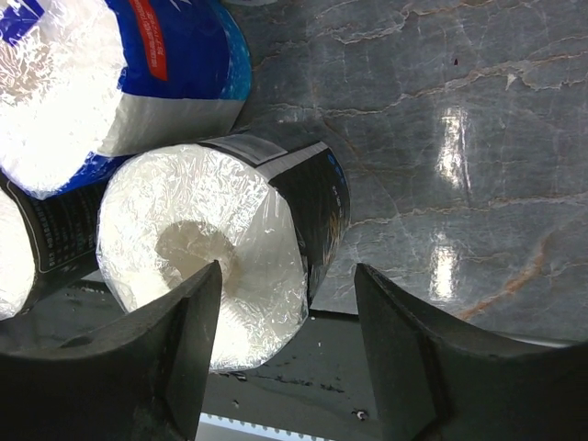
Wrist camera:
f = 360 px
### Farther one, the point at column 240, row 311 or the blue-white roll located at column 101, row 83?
It would be the point at column 240, row 311.

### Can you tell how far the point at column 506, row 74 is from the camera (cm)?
Estimated at 18 centimeters.

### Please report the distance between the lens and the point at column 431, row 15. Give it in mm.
It's roughly 185 millimeters from the lens.

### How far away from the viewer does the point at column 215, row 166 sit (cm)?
13 centimeters or so.

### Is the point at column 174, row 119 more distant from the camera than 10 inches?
no

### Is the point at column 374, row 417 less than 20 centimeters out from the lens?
no

